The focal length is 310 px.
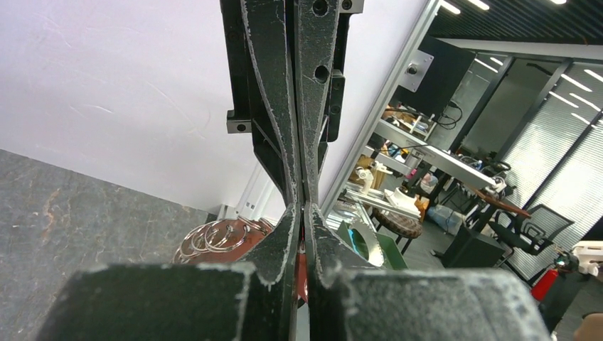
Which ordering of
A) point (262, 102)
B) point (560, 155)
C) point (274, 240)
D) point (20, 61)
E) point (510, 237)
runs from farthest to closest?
1. point (560, 155)
2. point (510, 237)
3. point (20, 61)
4. point (262, 102)
5. point (274, 240)

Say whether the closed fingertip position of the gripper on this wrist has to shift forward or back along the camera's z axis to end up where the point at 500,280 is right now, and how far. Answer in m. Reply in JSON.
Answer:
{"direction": "back", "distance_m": 0.117}

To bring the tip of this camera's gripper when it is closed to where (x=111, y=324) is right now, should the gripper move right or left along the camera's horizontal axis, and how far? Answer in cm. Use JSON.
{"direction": "left", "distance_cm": 1.7}

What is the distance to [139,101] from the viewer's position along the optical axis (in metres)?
0.77

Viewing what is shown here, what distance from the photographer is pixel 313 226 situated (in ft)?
0.37

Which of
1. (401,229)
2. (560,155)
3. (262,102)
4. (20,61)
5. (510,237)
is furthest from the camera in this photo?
(560,155)

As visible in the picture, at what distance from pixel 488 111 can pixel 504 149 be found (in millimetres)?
678

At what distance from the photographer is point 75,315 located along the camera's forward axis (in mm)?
30

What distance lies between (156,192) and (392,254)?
0.74 meters

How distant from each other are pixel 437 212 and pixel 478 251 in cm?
112.0

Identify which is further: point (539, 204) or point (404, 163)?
point (539, 204)

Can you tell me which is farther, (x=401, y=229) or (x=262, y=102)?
(x=401, y=229)

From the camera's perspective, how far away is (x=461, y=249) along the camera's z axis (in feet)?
9.59

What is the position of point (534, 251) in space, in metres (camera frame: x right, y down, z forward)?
(2.534, 0.900, 3.379)

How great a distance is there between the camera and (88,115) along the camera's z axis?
773 millimetres

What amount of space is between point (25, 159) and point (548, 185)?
4841 millimetres

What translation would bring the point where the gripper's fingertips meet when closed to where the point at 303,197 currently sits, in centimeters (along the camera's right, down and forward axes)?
(0.0, -0.5, 0.8)

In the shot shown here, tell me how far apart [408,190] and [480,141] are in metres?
3.54

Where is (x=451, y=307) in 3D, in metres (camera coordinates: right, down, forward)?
(0.014, 0.014, 0.031)

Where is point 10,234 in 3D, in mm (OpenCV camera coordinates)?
(-537, 114, 552)

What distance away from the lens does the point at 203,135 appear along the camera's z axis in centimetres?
82.5

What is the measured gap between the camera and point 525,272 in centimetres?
350.0

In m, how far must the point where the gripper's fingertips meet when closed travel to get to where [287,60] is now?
0.08

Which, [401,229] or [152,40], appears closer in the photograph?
[152,40]

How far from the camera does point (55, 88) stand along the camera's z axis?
742mm

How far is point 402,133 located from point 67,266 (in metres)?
0.89

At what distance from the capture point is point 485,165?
13.590ft
